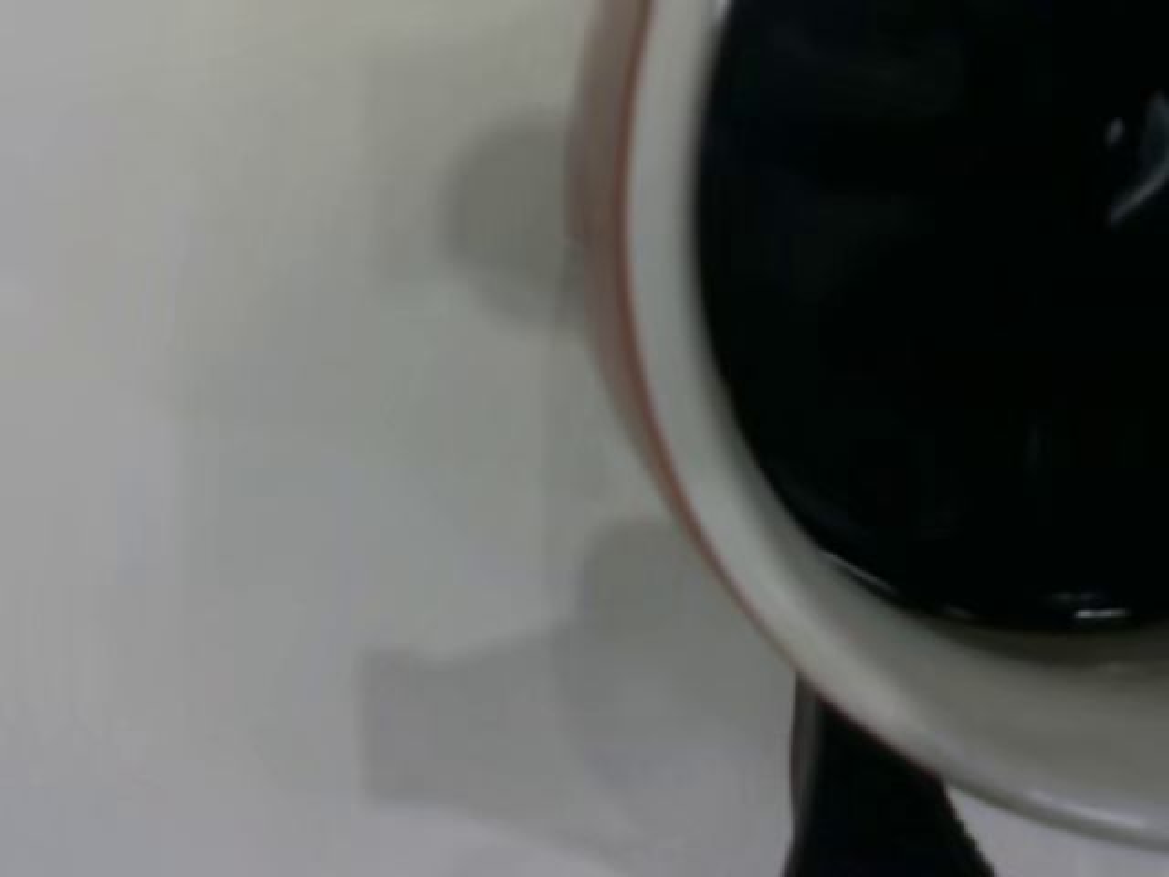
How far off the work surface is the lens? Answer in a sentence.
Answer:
The camera is at 0.169 m.
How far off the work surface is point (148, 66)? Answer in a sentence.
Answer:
Its height is 0.000 m.
